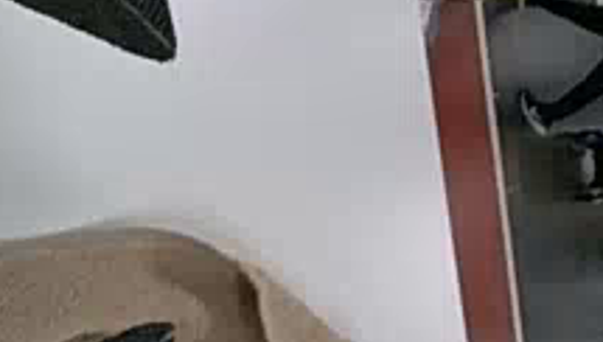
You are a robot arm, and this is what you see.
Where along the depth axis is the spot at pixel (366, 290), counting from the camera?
49.5 cm
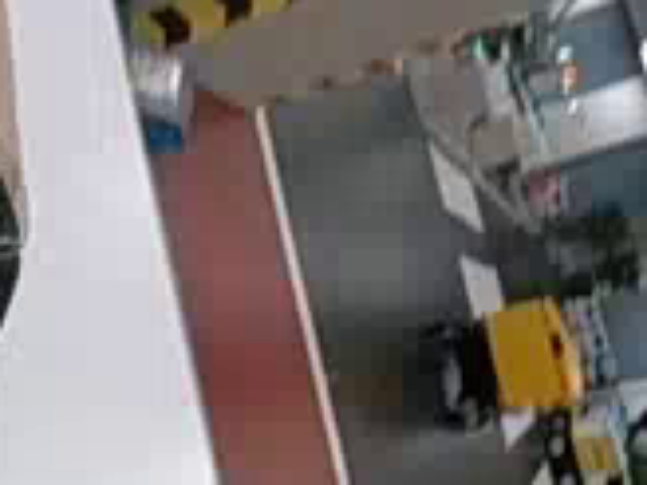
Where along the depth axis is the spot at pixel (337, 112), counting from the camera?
439.8 cm
